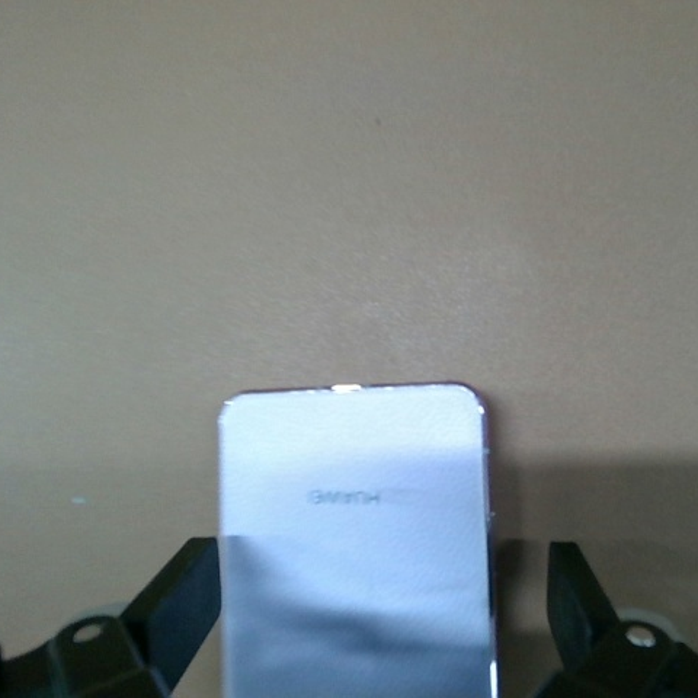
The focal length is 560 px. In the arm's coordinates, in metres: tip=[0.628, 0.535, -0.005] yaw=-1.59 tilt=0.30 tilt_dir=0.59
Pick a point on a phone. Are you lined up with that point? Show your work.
Phone: pixel (356, 509)
Going straight down, the gripper lands at: (389, 556)
Error right in the image ≈ -0.004 m
Error up in the image ≈ 0.016 m
Image right, in the arm's axes = (cos(yaw), sin(yaw)) = (cos(-1.59), sin(-1.59)) = (-0.019, -1.000)
Image up, in the arm's axes = (-sin(yaw), cos(yaw)) = (1.000, -0.019)
Move = error right × image right + error up × image up = -0.004 × (-0.019, -1.000) + 0.016 × (1.000, -0.019) = (0.016, 0.004) m
Goal = tip + move = (0.628, 0.535) + (0.016, 0.004) = (0.644, 0.539) m
Length of the move = √(0.016² + 0.004²) = 0.016 m
Lined up (within 0.02 m)? 0.016 < 0.02, so yes
